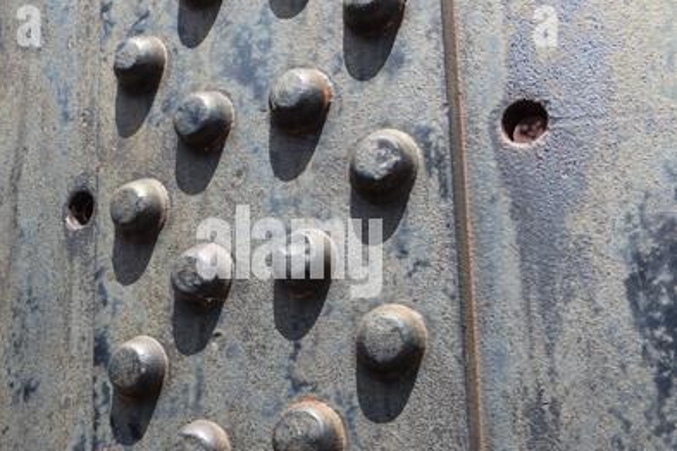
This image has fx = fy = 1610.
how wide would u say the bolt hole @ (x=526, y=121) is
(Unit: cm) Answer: ~2.3 centimeters
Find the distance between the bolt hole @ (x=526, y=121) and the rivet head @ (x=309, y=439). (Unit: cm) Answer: ~18.5 centimeters
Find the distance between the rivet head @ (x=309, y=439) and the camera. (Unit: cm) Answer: ~75.9 centimeters
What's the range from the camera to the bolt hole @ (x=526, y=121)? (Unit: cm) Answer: ~77.5 centimeters
